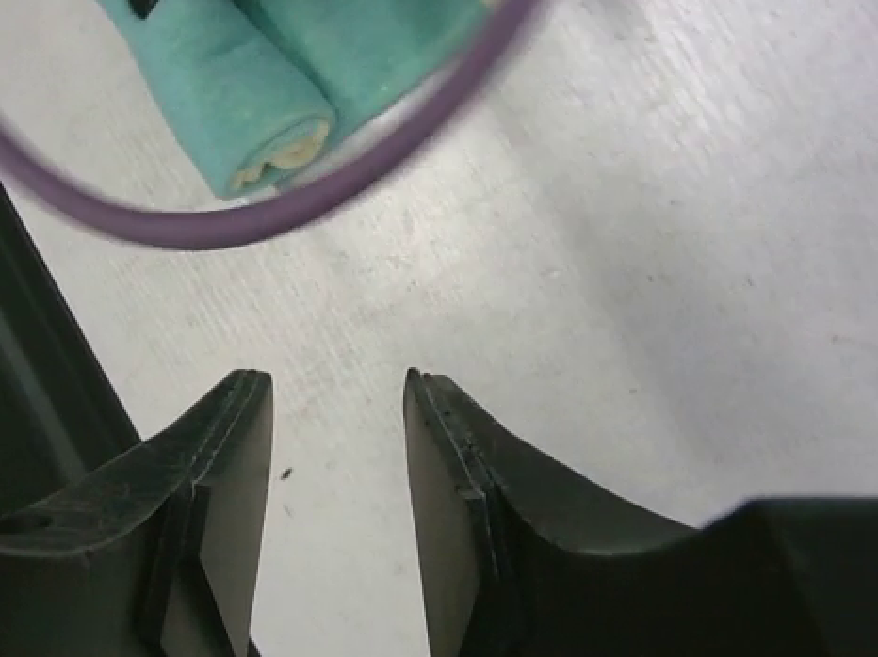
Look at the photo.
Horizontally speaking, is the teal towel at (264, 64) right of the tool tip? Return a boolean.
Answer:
False
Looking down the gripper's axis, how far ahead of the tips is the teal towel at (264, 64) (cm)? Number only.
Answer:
16.5
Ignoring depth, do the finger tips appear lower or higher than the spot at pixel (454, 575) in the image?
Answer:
Higher
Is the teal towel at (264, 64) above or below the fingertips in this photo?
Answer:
Above
